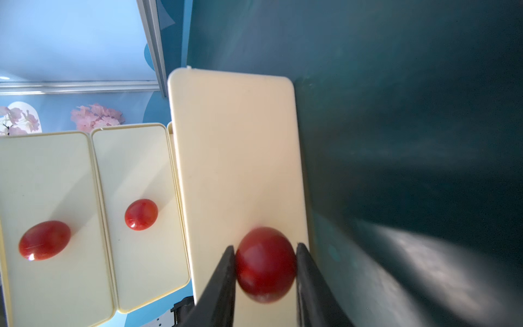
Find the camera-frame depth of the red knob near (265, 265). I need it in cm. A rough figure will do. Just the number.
7
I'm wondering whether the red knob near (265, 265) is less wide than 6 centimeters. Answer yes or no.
yes
